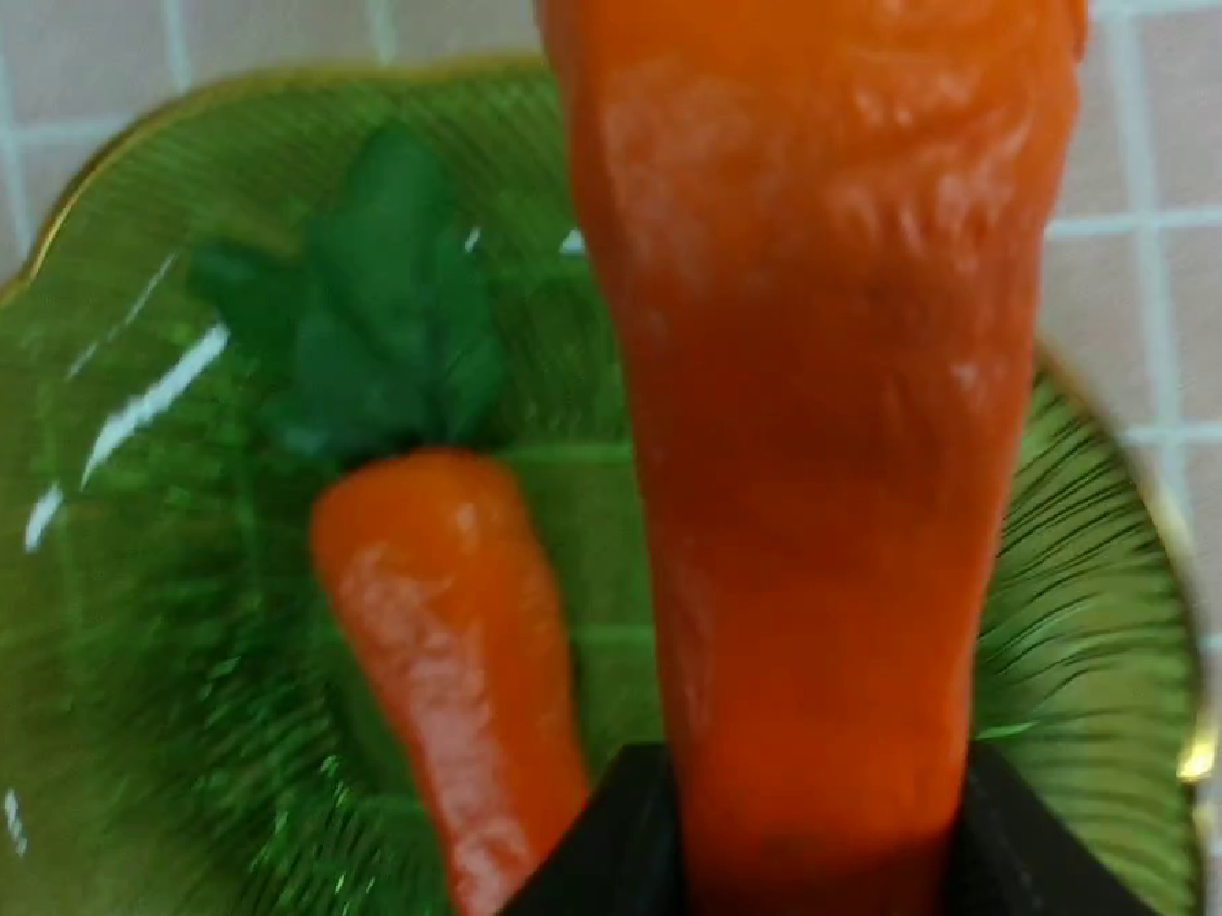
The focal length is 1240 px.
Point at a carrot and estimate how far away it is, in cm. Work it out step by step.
Pixel: (468, 626)
Edges: (317, 579), (520, 494)
Apparent size = sqrt((520 - 317)^2 + (579 - 494)^2) = 220 px
Physical size ≈ 4.1 cm
Depth = focal length * physical size / apparent size = 1240 * 4.1 / 220 = 23.1 cm
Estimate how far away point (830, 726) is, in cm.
8.9
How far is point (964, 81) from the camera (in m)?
0.073
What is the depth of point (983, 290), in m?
0.078
